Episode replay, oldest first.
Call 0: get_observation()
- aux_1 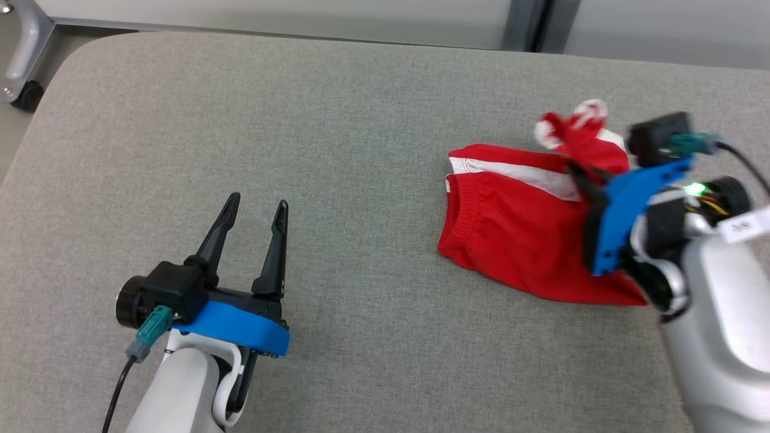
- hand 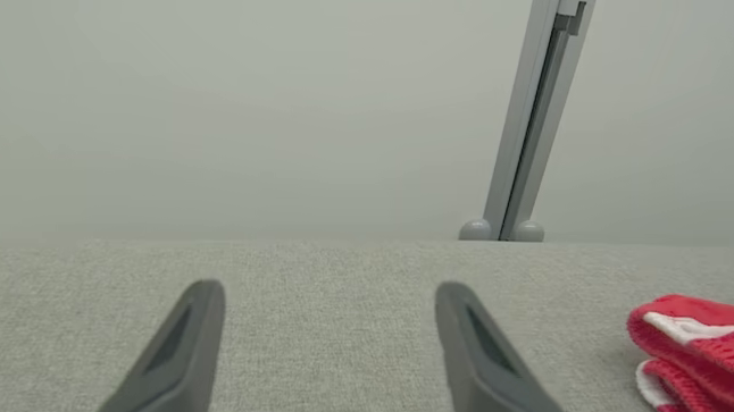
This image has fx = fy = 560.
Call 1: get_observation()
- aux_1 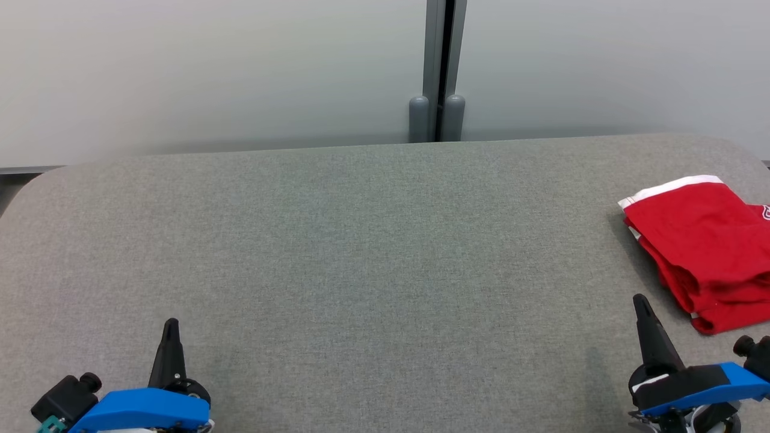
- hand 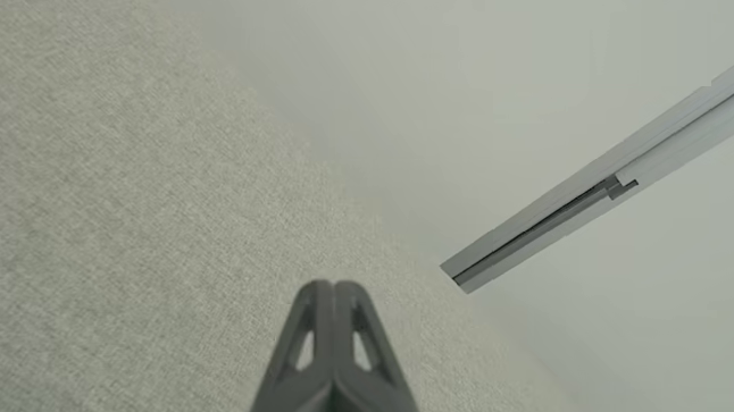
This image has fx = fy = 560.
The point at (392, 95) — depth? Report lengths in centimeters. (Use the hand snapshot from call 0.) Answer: 63.1
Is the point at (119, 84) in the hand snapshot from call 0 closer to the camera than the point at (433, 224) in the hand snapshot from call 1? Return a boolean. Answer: True
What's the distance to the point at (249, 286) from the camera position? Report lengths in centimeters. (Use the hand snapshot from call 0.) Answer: 32.1
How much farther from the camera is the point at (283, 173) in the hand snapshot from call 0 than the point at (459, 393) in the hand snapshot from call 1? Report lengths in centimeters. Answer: 33.5
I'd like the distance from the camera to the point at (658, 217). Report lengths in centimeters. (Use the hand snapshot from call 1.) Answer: 70.5
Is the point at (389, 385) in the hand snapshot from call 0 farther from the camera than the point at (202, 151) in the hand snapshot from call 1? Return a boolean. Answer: False
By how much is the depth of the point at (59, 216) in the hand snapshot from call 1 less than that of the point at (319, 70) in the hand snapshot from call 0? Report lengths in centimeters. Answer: 41.5
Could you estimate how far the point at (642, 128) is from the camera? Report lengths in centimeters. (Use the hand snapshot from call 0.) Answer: 68.8
